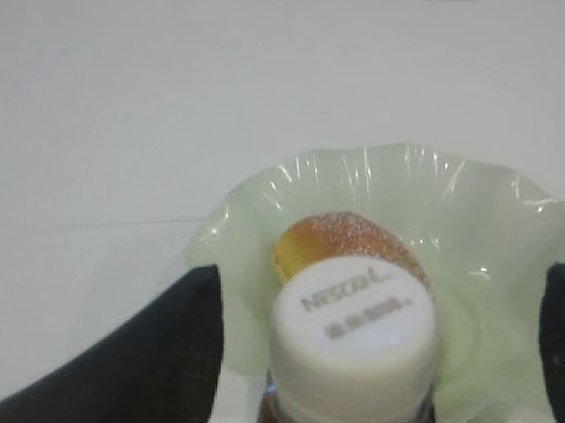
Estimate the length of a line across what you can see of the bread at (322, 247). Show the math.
Real size: about 7.5 cm
Opposite edges: (274, 246), (408, 250)
Apparent size = sqrt((408 - 274)^2 + (250 - 246)^2) = 134 px
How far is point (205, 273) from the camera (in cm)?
11.1
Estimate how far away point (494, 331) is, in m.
0.327
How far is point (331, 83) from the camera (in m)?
0.624
